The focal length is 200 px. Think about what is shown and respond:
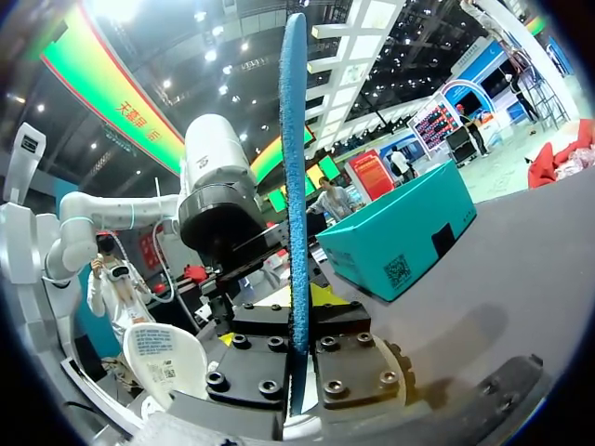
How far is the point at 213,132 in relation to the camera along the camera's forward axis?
26.9 centimetres

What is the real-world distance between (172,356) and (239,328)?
0.305ft

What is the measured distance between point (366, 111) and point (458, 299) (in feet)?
31.578

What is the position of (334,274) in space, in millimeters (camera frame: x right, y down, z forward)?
(112, 196, 617)

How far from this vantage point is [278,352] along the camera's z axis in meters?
0.063

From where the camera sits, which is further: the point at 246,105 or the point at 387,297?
the point at 246,105

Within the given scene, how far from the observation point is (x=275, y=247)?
0.194 metres

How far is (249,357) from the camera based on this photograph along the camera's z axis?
58mm

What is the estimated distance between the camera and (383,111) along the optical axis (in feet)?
25.551

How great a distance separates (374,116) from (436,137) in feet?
11.905

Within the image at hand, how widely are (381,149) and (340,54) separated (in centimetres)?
436.8

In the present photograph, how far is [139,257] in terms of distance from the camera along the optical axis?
4.875 meters

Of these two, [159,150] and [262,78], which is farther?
[262,78]

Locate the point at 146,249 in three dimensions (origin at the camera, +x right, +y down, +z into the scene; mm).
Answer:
(-5050, 1156, 4978)

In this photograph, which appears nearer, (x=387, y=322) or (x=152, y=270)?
(x=387, y=322)

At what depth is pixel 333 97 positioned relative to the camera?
22.197 ft

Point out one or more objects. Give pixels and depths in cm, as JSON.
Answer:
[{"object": "insole", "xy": [295, 167], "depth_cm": 7.5}]

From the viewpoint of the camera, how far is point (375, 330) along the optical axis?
0.752 ft
